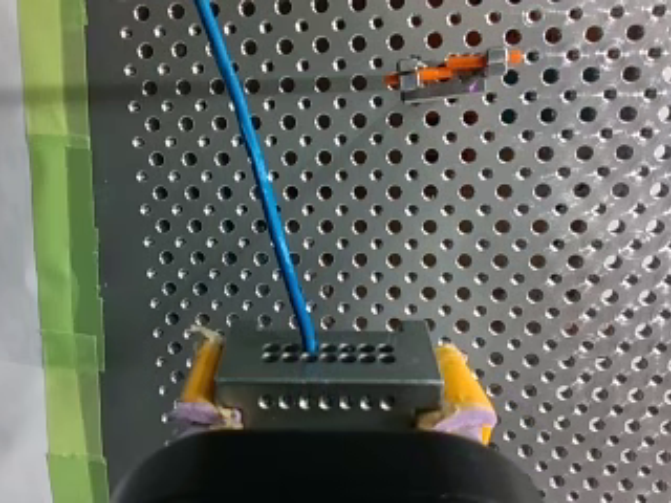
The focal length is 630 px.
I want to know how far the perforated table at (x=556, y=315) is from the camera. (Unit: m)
~0.368 m
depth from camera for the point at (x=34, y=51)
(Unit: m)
~0.366 m
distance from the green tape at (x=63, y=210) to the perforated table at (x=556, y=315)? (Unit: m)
~0.302 m
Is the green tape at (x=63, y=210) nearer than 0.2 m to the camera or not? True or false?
False
